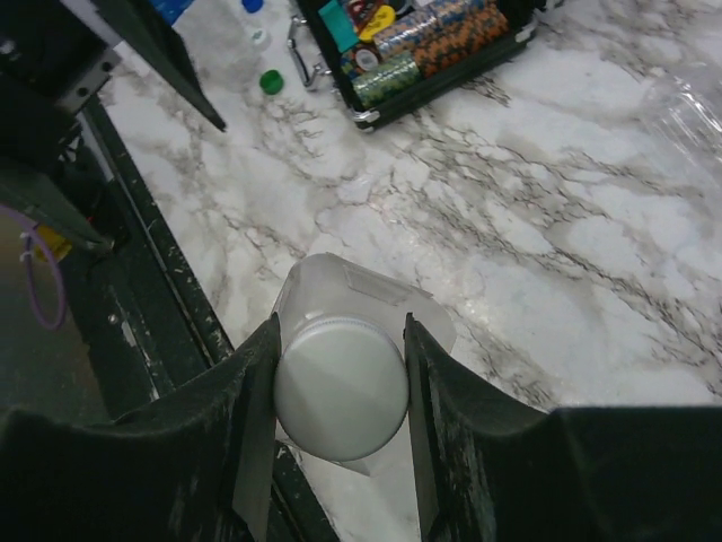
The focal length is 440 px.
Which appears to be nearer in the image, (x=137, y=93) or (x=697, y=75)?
(x=697, y=75)

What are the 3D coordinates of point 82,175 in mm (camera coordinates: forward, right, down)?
(576, -369, -128)

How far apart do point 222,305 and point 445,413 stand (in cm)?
43.1

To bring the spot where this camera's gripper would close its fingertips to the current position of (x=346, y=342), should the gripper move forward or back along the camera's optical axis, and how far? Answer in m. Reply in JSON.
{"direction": "back", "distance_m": 0.024}

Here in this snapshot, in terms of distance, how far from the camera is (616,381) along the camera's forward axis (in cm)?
34.5

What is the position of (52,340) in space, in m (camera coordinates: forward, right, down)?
(0.538, -0.383, 0.082)

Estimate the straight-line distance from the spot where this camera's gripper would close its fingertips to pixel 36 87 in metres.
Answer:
0.23

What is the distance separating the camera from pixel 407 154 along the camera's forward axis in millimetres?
471

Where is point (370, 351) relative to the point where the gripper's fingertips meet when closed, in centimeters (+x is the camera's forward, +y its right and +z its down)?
(-2.4, 0.8, 0.2)

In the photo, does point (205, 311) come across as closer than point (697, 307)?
No

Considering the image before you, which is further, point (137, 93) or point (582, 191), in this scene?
point (137, 93)

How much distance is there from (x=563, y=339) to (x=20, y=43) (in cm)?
40.7

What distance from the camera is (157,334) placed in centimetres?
49.5

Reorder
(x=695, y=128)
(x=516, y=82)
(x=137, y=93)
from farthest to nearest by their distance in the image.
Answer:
1. (x=137, y=93)
2. (x=516, y=82)
3. (x=695, y=128)

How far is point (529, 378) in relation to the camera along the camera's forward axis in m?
0.36

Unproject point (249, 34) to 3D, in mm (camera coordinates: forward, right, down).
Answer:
(609, -158, -331)

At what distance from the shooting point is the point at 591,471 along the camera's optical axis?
1.44 inches

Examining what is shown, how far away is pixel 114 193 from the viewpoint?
0.59m

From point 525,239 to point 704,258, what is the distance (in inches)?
5.46

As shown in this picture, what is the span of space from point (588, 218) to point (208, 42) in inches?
22.24

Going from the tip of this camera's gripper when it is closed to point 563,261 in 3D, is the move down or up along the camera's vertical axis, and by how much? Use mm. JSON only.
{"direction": "up", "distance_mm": 30}

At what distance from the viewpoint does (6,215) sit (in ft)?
2.10

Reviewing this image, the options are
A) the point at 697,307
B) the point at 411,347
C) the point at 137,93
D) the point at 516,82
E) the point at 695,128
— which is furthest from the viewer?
the point at 137,93

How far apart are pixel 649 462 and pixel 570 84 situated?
49.2 centimetres

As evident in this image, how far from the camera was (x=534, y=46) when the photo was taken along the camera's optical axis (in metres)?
0.47

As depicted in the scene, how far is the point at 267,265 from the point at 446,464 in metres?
0.42

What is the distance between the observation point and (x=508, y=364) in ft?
1.23
